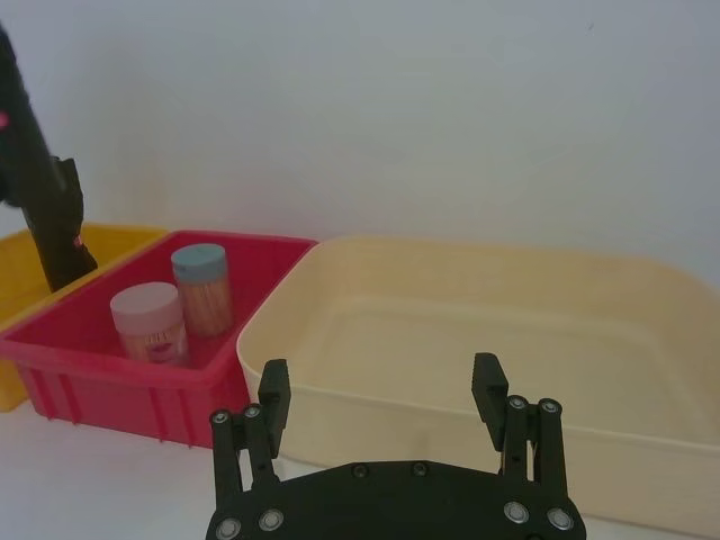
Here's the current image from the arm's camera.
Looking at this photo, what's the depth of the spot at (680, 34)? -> 36.8cm
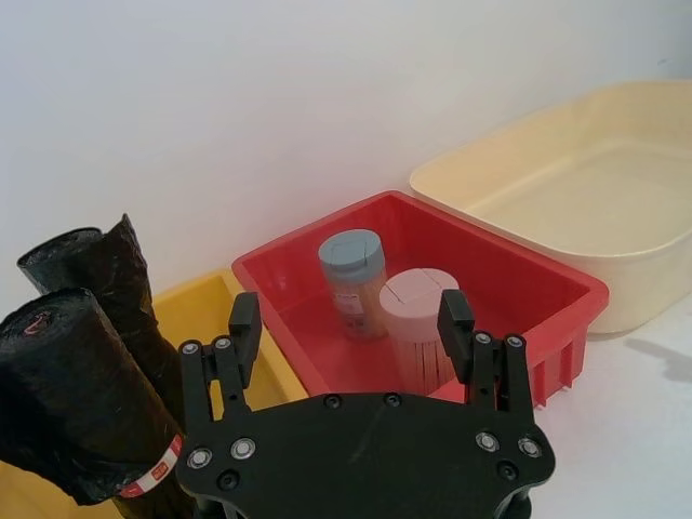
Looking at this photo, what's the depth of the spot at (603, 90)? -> 57.8cm
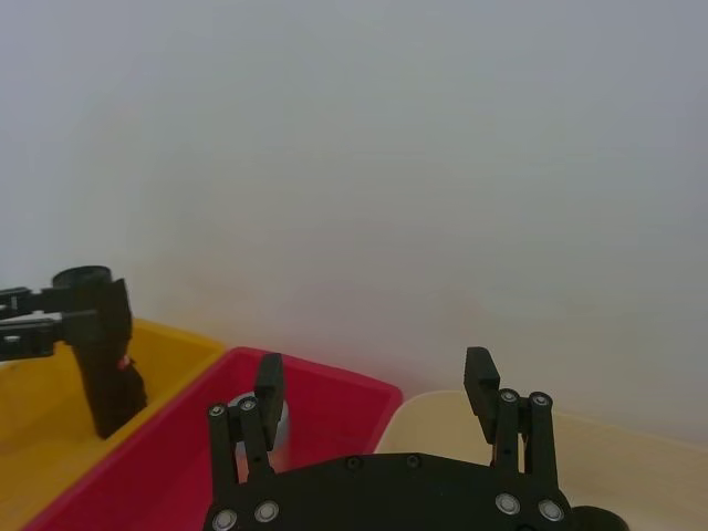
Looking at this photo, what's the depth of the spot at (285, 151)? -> 39.3cm
